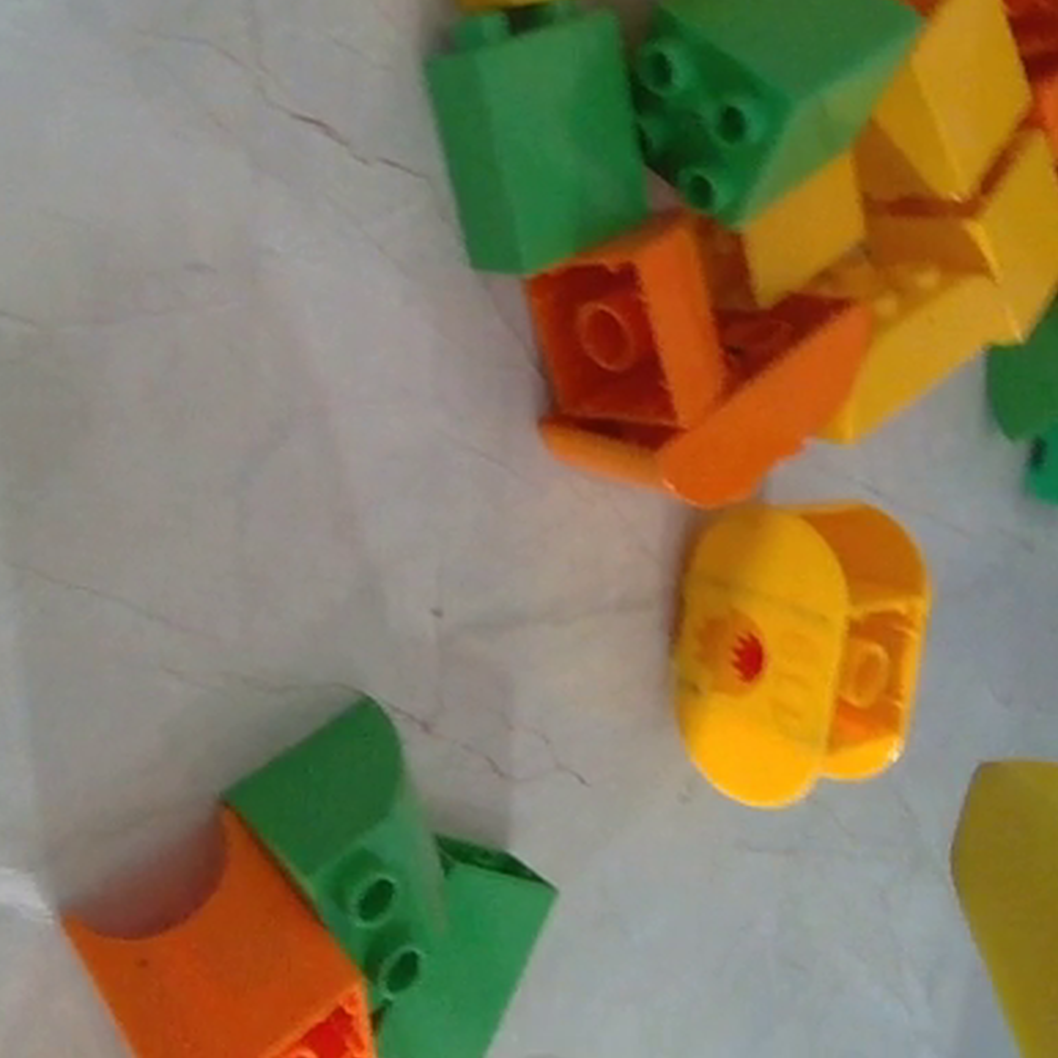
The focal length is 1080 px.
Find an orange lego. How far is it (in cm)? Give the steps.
Position in the image: (626, 313)
Endpoints: (606, 245), (649, 423)
Size in pixels = sqrt((649 - 606)^2 + (423 - 245)^2) = 183 px
True size ≈ 3.3 cm
Distance = focal length * true size / size in pixels = 1080 * 3.3 / 183 = 19.5 cm
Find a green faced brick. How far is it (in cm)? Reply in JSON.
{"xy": [766, 61], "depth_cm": 17.7}
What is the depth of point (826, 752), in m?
0.218
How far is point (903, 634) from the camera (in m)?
0.225
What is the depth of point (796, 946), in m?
0.301
